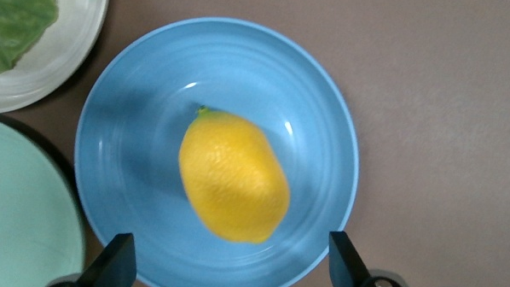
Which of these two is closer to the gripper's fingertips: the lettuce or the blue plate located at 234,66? The blue plate.
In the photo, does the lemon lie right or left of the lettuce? Right.
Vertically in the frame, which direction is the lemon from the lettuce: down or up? Down.
